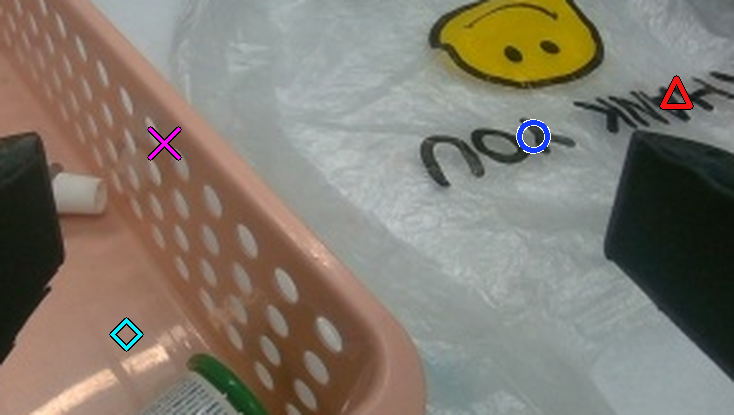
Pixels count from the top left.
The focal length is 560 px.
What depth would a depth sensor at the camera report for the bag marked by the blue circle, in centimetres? 28.8 centimetres
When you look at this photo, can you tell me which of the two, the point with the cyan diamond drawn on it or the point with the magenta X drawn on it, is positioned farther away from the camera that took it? The point with the cyan diamond drawn on it
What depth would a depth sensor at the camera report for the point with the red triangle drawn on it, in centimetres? 33.7 centimetres
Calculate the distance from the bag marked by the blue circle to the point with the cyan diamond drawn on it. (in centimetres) 21.2 centimetres
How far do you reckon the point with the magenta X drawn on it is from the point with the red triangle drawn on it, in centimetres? 30.5 centimetres
